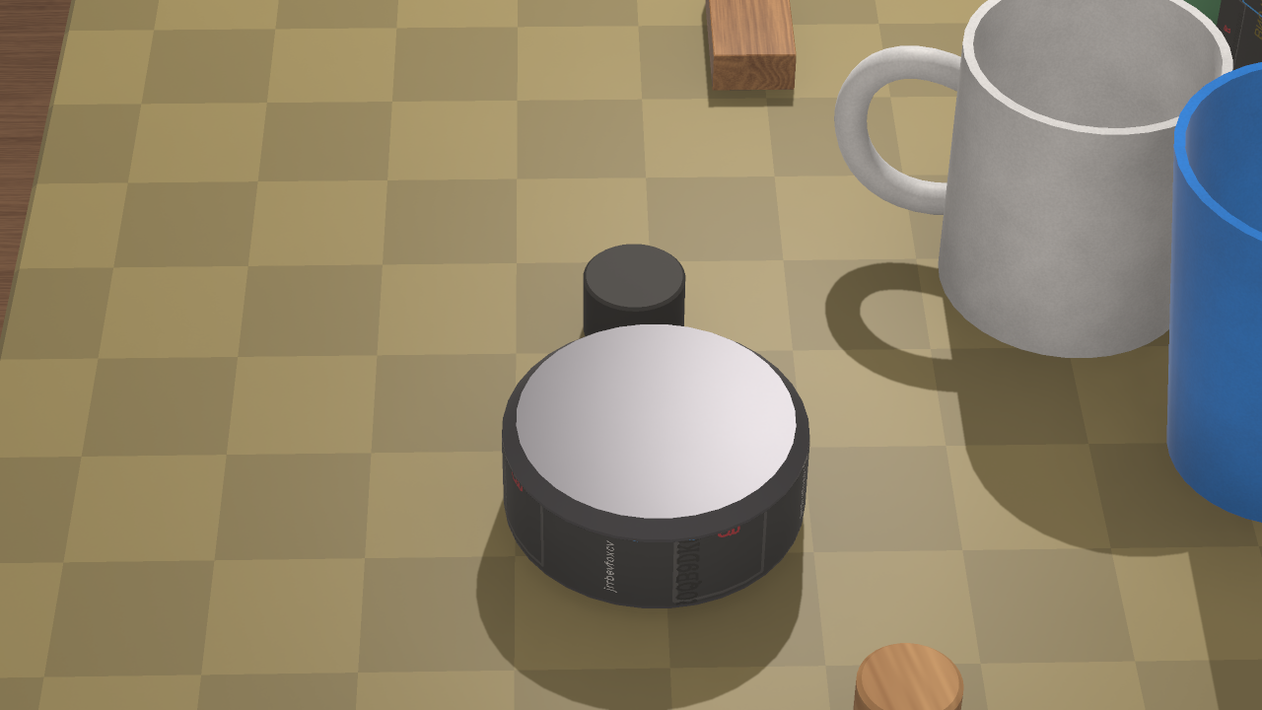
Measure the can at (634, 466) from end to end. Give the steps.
Actual span ≈ 8.3 cm
Opposite edges: (503, 466), (807, 466)
Apparent span = 807 − 503 = 304 px
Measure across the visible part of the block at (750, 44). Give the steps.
Actual span ≈ 2.8 cm
Opposite edges: (708, 45), (793, 44)
Apparent span = √((793 − 708)² + (45 − 44)²) = 85 px
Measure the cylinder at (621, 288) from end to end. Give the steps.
Actual span ≈ 3.1 cm
Opposite edges: (583, 292), (685, 282)
Apparent span = √((685 − 583)² + (292 − 282)²) = 102 px
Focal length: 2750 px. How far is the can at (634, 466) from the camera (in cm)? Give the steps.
Depth = focal length × actual span ÷ apparent span = 2750 × 8.3 ÷ 304 = 75.1 cm
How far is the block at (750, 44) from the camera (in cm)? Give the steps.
Depth = focal length × actual span ÷ apparent span = 2750 × 2.8 ÷ 85 = 90.6 cm
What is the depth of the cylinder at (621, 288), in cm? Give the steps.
Depth = focal length × actual span ÷ apparent span = 2750 × 3.1 ÷ 102 = 83.6 cm
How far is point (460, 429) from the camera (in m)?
0.80
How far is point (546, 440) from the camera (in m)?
0.75
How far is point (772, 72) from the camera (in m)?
0.92
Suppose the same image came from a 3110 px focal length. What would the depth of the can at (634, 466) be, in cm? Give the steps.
Depth = focal length × actual span ÷ apparent span = 3110 × 8.3 ÷ 304 = 84.9 cm
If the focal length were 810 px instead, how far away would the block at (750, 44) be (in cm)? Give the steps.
Depth = focal length × actual span ÷ apparent span = 810 × 2.8 ÷ 85 = 26.7 cm
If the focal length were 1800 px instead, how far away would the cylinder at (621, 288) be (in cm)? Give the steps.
Depth = focal length × actual span ÷ apparent span = 1800 × 3.1 ÷ 102 = 54.7 cm
